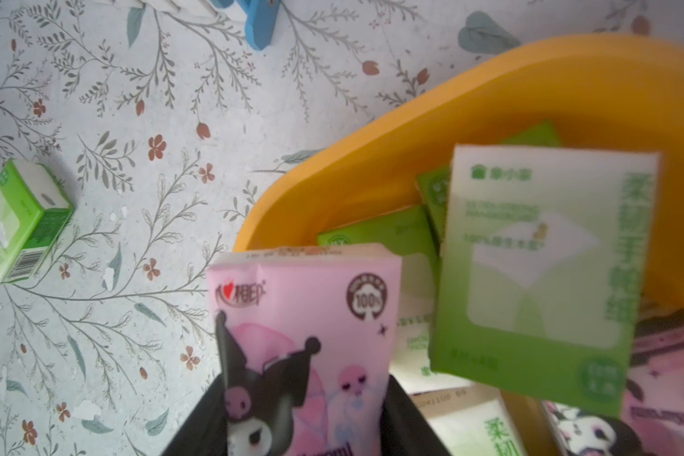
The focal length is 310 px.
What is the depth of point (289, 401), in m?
0.074
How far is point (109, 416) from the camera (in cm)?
22.7
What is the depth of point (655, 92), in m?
0.086
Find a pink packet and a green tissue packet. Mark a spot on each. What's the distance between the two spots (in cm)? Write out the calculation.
Pink packet: at (300, 375), depth ≈ 7.3 cm
Green tissue packet: at (549, 211), depth ≈ 9.2 cm
Gap in the image plane ≈ 8.3 cm
Depth gap = 9.2 - 7.3 = 1.9 cm
Distance = sqrt(gap in the image plane^2 + depth gap^2) = sqrt(8.3^2 + 1.9^2) = 8.5 cm
